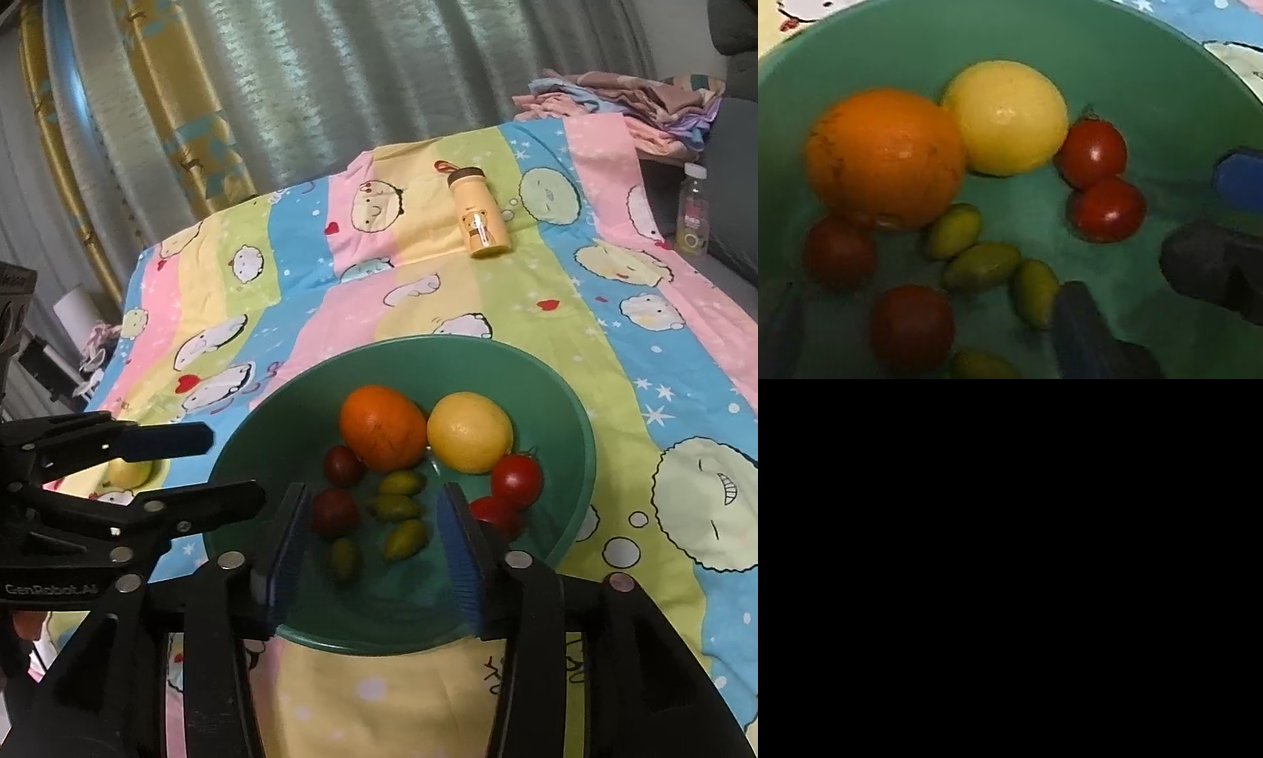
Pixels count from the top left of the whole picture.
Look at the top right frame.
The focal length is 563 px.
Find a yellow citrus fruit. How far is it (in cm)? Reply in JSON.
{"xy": [1007, 117], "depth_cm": 23.5}
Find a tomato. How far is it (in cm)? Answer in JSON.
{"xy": [912, 328], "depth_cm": 19.0}
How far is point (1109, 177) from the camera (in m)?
0.247
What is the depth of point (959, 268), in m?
0.221
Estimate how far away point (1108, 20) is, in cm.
23.7
